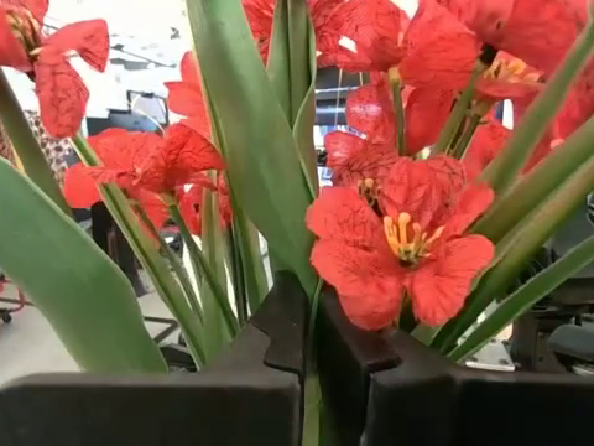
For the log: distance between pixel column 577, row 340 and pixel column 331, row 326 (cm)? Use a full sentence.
The real-world distance between pixel column 577, row 340 and pixel column 331, row 326 is approximately 28.8 centimeters.

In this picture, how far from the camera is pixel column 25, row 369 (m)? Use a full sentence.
The estimated depth of pixel column 25, row 369 from the camera is 1.936 meters.

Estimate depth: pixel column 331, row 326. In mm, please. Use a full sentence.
Pixel column 331, row 326 lies at roughly 81 millimeters from the camera.

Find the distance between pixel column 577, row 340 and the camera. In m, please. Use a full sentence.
Relative to the camera, pixel column 577, row 340 sits at a depth of 0.289 meters.

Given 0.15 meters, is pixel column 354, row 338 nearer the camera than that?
Yes.

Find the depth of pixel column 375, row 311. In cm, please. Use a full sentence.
Along the camera's viewing axis, pixel column 375, row 311 is 7.6 centimeters out.

